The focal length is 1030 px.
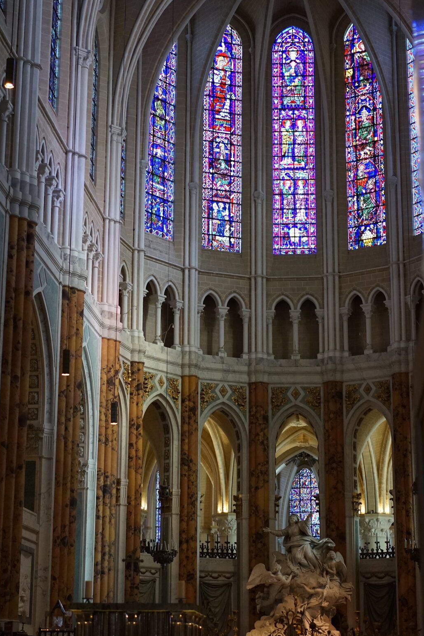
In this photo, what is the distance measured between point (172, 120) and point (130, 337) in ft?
23.2

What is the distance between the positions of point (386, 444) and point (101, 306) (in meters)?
13.5

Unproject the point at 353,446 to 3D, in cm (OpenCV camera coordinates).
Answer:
(381, 346, 2766)

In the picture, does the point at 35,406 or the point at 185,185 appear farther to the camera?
the point at 185,185

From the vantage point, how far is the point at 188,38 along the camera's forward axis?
98.9 ft

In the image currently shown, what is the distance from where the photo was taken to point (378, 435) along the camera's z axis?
113 ft

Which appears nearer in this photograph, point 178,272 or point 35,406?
point 35,406

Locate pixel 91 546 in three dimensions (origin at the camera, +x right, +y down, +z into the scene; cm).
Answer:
(-270, 509, 2287)

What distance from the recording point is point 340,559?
24503mm

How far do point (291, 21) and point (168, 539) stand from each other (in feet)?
51.8

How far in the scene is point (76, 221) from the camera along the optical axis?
72.9ft

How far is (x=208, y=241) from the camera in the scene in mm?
29552

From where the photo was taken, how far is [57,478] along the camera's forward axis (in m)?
20.2

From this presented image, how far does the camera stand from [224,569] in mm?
27100

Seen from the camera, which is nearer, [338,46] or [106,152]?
[106,152]

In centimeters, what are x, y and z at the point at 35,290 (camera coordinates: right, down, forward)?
(-339, -53, 1960)

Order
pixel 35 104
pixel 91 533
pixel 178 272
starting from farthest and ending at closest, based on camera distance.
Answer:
pixel 178 272, pixel 91 533, pixel 35 104

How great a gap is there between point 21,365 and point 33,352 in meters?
3.16

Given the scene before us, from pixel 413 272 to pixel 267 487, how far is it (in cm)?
690

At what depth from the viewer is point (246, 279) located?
29279 millimetres

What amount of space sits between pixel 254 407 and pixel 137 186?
6.80 metres

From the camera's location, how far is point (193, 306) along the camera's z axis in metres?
28.3

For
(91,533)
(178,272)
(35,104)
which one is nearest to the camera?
(35,104)
